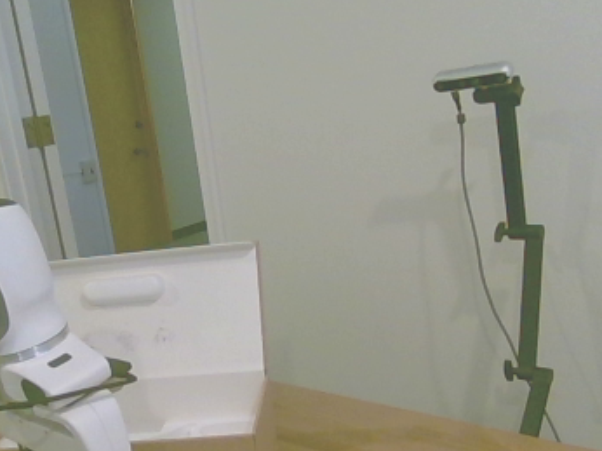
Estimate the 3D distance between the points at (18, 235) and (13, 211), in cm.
2.2
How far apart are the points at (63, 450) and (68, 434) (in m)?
0.026
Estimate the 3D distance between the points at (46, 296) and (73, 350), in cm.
5.5
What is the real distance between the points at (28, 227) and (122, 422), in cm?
19.0
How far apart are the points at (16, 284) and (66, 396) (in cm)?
10.4
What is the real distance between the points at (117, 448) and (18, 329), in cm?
13.5
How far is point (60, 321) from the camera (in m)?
0.625
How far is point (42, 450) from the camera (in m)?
0.659
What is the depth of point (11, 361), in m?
0.598
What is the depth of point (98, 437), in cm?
59.1
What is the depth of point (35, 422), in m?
0.647
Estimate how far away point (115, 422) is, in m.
0.604
